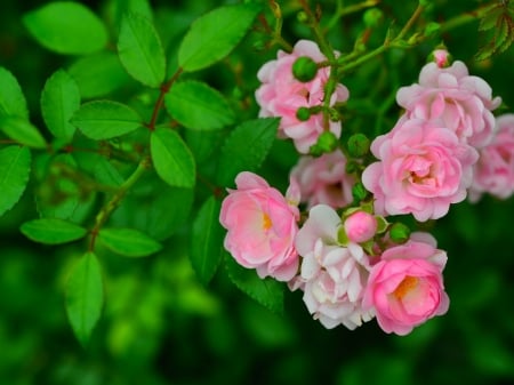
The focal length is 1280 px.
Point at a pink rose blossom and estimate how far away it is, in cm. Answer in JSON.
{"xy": [330, 272], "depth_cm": 38.4}
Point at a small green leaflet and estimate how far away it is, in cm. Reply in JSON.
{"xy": [85, 296], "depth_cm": 41.3}
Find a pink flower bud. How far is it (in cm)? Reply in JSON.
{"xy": [360, 226], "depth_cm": 38.0}
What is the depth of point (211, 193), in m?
0.44
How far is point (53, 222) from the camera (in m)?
0.40
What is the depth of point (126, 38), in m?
0.42
